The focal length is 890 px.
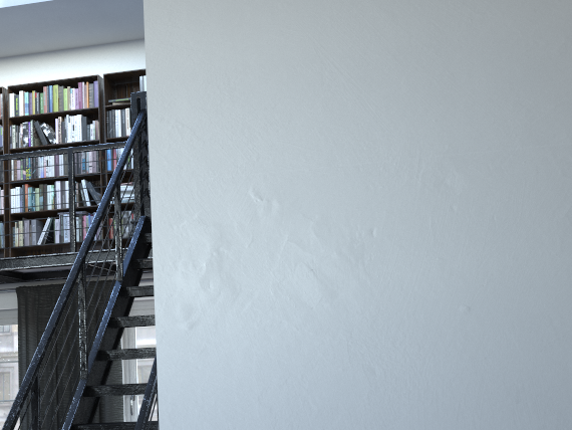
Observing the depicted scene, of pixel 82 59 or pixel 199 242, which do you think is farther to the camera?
pixel 82 59

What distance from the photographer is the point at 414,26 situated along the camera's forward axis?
2762 millimetres

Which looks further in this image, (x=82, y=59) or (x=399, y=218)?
(x=82, y=59)

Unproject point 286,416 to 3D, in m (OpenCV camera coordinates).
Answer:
(0.00, 0.60, 2.64)

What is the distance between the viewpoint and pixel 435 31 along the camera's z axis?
2.75 m

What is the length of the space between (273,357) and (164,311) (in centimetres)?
37

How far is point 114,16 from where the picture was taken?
291 inches

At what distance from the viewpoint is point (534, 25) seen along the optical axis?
8.86 ft

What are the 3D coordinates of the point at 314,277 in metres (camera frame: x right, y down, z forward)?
(0.09, 0.19, 2.69)

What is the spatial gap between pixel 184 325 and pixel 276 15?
1.02m

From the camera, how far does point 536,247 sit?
260 centimetres

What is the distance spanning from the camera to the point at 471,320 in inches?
102

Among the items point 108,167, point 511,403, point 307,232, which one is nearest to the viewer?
point 511,403

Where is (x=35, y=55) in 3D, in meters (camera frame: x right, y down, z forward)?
(-2.30, -1.46, 8.10)

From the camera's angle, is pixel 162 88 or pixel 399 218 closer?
pixel 399 218

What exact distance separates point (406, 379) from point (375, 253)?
379 mm

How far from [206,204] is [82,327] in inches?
71.2

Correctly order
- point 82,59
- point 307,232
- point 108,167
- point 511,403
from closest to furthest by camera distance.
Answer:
point 511,403 → point 307,232 → point 108,167 → point 82,59

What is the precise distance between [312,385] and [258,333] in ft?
0.74

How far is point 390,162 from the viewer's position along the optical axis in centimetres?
271

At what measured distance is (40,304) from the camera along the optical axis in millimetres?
7599

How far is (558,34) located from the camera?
2.69 m

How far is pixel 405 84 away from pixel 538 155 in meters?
0.44
